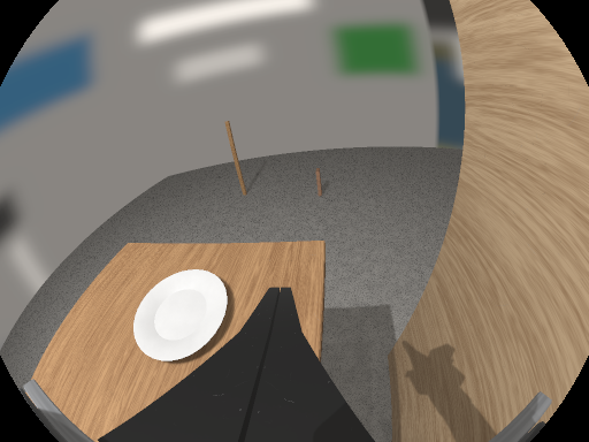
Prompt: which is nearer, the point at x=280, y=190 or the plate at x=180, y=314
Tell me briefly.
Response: That would be the plate at x=180, y=314.

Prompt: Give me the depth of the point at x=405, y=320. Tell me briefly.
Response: Around 0.9 m.

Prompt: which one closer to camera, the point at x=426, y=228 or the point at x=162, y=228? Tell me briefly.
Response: The nearer one is the point at x=426, y=228.

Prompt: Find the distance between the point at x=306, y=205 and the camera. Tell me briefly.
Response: The camera is 2.1 m from the point at x=306, y=205.

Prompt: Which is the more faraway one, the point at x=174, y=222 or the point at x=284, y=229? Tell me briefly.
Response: The point at x=174, y=222 is farther.

